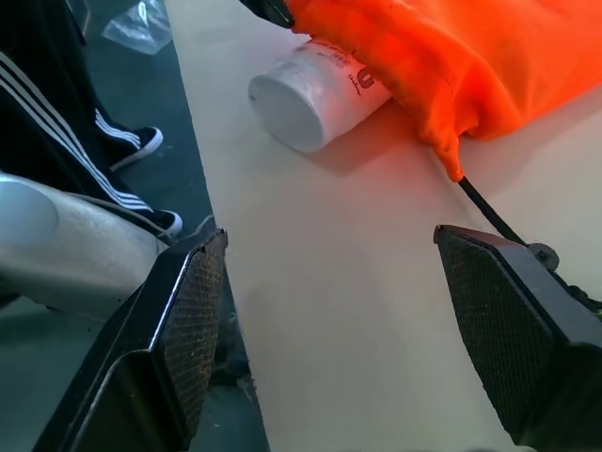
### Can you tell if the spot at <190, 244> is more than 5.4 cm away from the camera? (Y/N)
Y

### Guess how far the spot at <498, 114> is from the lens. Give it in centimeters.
About 14.9 cm from the camera.

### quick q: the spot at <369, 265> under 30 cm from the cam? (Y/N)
Y

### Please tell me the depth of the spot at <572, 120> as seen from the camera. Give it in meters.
Roughly 0.167 m from the viewpoint.

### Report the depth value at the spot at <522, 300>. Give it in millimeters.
About 64 mm.

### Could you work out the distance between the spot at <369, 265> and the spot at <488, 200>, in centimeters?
I get 5.7 cm.

